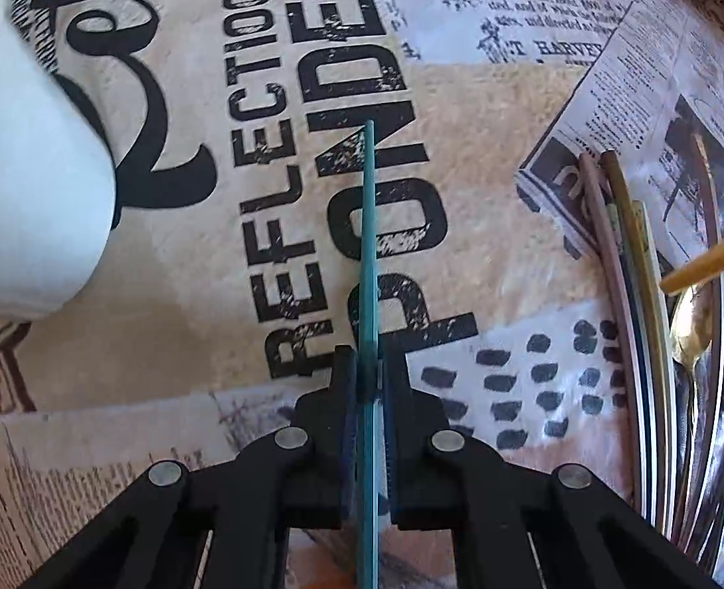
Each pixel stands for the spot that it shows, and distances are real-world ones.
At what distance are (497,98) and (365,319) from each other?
109 mm

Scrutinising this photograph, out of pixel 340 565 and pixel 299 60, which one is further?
pixel 299 60

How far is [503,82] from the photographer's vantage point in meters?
0.153

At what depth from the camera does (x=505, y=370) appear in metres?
0.134

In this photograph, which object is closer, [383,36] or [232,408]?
[232,408]

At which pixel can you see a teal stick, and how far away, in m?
(369, 256), 0.130 m

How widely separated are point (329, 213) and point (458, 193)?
4.7 centimetres

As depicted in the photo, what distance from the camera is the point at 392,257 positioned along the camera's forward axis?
137mm

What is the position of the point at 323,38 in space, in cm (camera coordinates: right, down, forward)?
(-1.7, -10.7, 14.7)

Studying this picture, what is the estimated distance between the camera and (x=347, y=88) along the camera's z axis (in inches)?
5.69

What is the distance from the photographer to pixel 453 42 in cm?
15.3

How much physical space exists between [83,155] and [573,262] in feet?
0.594

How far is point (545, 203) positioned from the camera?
145mm

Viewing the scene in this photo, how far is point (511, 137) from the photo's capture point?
149 millimetres

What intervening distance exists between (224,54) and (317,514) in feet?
0.546

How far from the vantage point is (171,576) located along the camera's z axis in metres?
0.050

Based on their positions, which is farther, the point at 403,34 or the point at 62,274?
the point at 403,34

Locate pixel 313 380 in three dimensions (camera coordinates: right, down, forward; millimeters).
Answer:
(-16, 28, 128)
